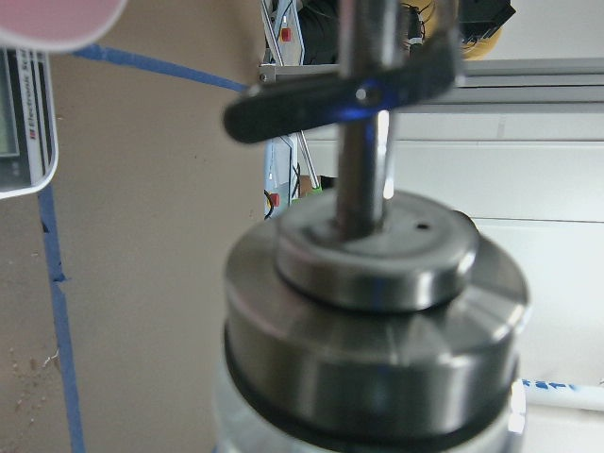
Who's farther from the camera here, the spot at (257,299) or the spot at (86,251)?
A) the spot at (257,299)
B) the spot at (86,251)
B
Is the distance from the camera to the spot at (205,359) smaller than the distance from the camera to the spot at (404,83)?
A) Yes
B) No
B
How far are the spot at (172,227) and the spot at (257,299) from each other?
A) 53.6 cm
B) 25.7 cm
B
